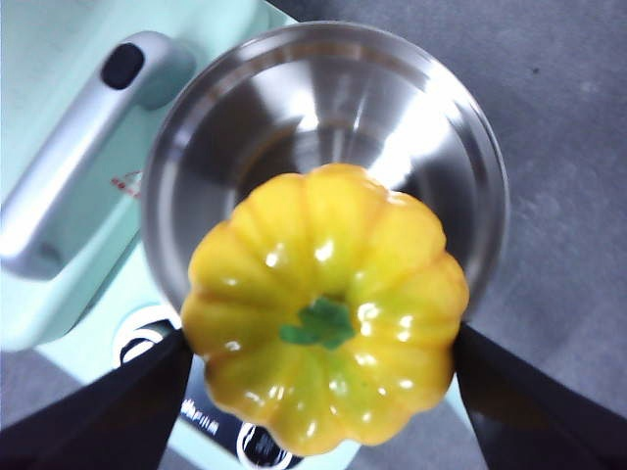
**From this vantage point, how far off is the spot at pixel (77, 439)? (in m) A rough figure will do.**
0.07m.

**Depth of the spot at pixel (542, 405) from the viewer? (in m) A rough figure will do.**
0.08m.

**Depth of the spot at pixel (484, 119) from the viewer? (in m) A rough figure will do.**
0.18m.

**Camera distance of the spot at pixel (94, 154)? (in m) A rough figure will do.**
0.21m.

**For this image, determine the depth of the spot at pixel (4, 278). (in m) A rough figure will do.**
0.24m.

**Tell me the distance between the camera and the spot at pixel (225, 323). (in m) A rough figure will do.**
0.11m.

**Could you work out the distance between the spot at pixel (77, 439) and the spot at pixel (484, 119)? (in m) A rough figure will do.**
0.17m.

